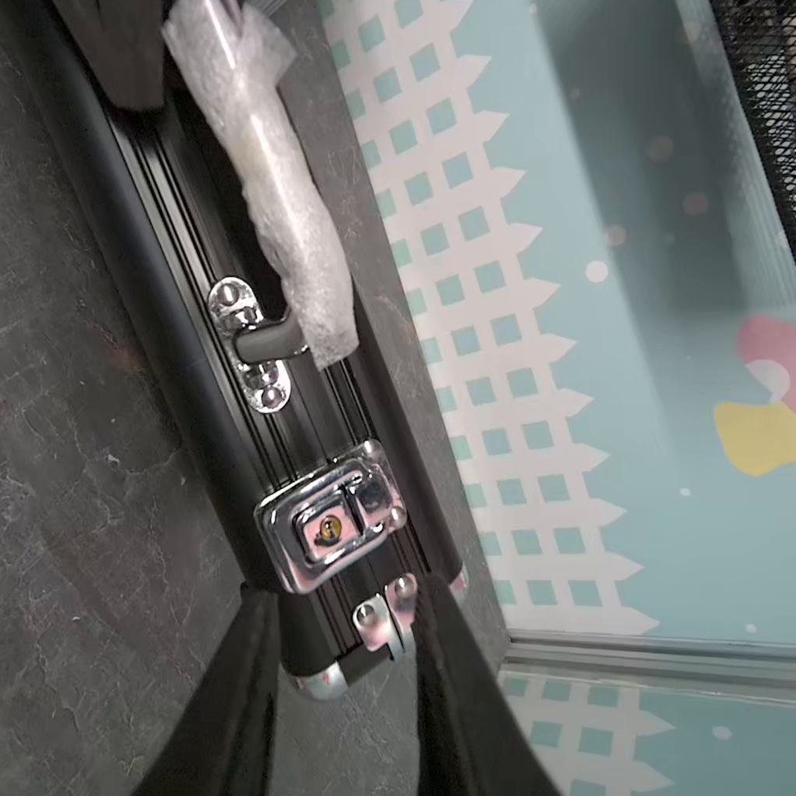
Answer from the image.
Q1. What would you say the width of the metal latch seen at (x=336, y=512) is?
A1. 2.5 cm

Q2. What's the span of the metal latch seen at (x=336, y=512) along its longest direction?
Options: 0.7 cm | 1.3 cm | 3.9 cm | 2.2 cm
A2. 3.9 cm

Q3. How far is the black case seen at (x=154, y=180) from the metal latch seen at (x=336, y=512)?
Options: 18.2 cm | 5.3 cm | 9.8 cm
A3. 9.8 cm

